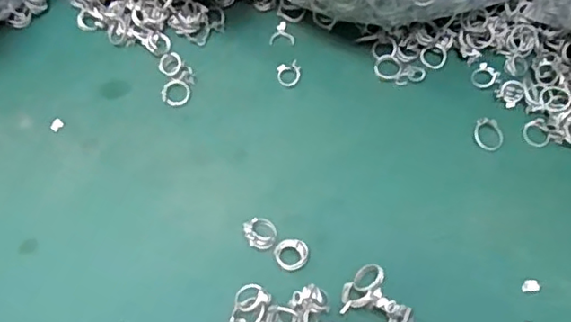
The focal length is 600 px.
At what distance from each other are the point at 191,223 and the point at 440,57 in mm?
238

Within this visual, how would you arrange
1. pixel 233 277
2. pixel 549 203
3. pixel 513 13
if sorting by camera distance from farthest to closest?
pixel 513 13 > pixel 549 203 > pixel 233 277

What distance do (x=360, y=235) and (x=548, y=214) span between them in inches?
5.34

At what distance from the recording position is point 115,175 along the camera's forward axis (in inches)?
16.64

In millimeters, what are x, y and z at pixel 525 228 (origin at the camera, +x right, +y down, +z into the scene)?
(167, 47, 415)

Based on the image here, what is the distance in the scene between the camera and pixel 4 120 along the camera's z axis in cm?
43.5

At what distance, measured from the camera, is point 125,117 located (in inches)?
17.53

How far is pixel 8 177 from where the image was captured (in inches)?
16.39

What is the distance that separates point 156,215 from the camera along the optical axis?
408 mm

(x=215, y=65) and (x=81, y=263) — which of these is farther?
(x=215, y=65)

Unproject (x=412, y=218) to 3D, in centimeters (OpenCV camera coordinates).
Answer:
(8.9, 4.0, 41.7)

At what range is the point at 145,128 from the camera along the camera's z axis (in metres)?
0.441

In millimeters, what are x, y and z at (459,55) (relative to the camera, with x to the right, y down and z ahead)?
(140, -85, 481)

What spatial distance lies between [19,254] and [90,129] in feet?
0.334

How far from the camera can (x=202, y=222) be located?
1.329 ft

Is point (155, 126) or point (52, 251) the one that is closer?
point (52, 251)

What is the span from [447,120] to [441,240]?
9.8cm

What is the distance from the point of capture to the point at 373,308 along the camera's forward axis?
37.4 cm

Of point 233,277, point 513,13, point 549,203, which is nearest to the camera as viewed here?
point 233,277

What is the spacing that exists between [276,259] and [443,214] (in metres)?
0.123

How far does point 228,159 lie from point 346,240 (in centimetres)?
10.2

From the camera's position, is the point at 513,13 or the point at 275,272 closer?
the point at 275,272

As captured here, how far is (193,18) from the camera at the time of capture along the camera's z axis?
0.477 meters
